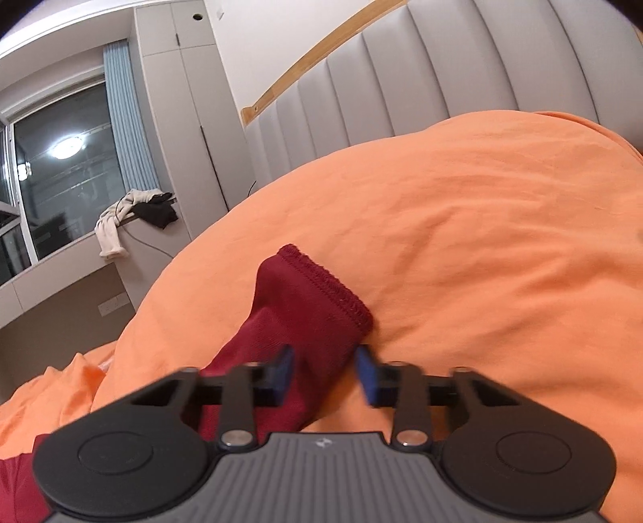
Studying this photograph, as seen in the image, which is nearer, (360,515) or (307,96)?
(360,515)

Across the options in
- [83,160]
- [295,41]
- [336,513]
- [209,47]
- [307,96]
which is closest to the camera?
[336,513]

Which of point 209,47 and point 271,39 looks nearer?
point 271,39

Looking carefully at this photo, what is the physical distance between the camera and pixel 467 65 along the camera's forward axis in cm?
44.4

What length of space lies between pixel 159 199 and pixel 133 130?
83.9 cm

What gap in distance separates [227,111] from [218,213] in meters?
0.686

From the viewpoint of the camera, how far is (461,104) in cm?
50.2

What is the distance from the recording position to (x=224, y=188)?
1641 mm

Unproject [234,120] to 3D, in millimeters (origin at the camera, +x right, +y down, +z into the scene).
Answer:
(-578, -1031, 1641)

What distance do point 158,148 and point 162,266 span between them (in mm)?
731

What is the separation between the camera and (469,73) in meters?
0.450

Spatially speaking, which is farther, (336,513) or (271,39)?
(271,39)

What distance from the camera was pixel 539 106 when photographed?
375mm

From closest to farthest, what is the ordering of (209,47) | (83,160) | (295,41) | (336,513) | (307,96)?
(336,513)
(307,96)
(295,41)
(209,47)
(83,160)

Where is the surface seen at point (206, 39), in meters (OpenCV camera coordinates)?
(-0.837, -1.705, 1.447)

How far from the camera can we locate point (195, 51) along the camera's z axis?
1.424m

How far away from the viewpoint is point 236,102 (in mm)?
1609

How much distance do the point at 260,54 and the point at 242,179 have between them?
2.527ft

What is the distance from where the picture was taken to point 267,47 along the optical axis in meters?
1.165

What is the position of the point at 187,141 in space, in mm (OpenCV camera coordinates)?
(-817, -836, 1495)

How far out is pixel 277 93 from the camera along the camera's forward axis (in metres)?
0.985

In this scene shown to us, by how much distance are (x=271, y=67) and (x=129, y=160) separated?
3.977ft

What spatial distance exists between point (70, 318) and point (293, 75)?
204.2cm
